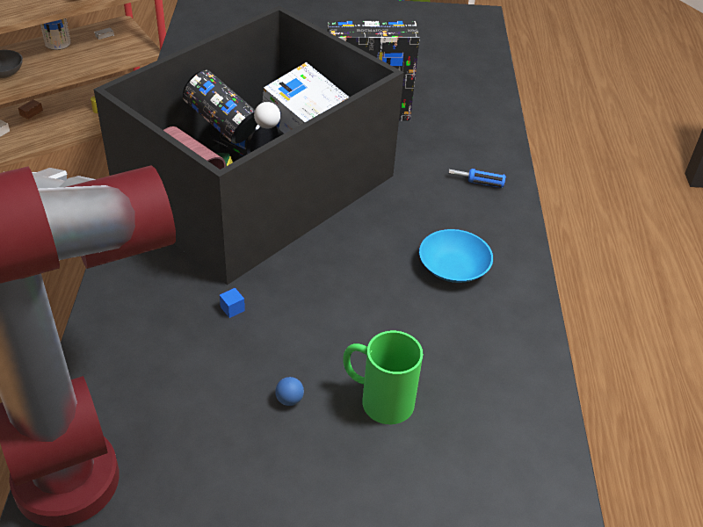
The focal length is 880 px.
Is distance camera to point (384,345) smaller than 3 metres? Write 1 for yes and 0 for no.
1

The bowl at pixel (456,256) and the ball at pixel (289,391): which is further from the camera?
bowl

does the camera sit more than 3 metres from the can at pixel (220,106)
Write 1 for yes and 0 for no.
0

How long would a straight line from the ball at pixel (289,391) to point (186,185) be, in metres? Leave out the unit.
0.35

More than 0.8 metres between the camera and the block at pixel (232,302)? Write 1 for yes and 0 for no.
1

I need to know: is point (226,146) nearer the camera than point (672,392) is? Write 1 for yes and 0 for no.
1

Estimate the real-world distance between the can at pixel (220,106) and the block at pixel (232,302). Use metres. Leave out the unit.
0.34

